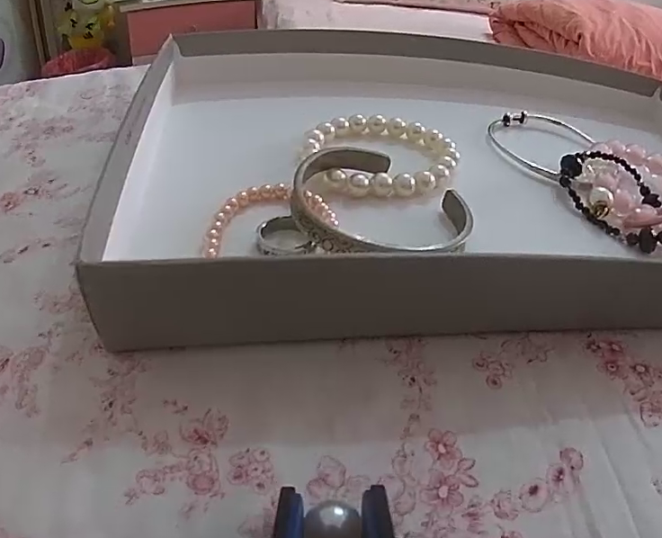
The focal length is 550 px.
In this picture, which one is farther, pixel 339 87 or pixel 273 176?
pixel 339 87

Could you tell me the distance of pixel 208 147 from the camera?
24.8cm

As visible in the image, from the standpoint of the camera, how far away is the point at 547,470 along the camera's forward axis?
0.439ft

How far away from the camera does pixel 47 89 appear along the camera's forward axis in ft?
1.053

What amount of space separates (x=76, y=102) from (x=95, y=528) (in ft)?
0.875

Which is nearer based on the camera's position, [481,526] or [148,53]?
[481,526]

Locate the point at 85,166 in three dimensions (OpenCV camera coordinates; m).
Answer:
(-0.114, -0.052, 0.240)

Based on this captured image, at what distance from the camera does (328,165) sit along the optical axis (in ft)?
0.724

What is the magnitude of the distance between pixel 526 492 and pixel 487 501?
0.012 m

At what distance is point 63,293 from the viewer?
0.174 m

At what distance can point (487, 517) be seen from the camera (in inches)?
4.84

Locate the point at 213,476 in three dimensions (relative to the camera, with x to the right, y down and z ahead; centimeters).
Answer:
(-2.9, 5.1, 12.8)

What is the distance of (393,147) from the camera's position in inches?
9.99

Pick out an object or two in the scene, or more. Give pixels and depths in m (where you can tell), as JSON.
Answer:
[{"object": "grey tray", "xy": [470, 310], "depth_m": 0.159}, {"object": "thin bangle", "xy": [533, 144]}, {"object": "white pearl bracelet", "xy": [398, 162]}, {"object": "grey pearl", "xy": [333, 535], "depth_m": 0.111}, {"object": "silver cuff", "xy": [380, 229]}]

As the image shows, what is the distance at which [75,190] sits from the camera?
22.4cm

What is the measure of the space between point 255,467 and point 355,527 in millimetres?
31

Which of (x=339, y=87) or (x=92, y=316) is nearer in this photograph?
(x=92, y=316)

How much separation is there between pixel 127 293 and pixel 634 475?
0.150 m
